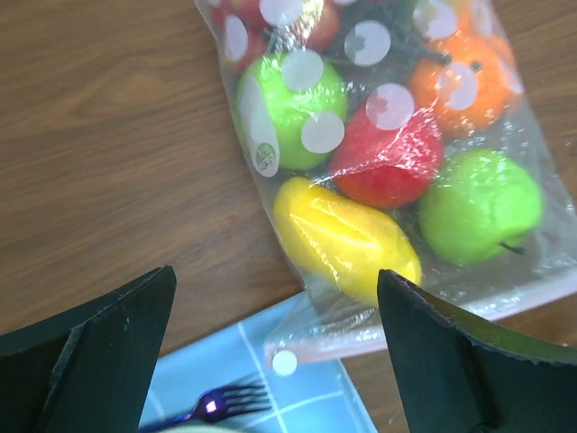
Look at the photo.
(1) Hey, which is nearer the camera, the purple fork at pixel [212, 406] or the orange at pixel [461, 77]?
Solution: the orange
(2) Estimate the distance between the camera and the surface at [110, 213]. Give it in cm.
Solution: about 28.4 cm
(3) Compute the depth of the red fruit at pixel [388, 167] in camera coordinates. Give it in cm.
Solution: about 20.2 cm
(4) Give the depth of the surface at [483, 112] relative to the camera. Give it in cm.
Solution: about 20.1 cm
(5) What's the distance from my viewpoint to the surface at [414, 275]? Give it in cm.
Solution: about 22.6 cm
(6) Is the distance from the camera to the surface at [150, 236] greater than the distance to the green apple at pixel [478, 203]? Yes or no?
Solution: yes
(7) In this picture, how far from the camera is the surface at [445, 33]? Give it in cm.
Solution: about 19.4 cm
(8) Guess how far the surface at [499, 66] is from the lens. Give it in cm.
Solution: about 20.0 cm
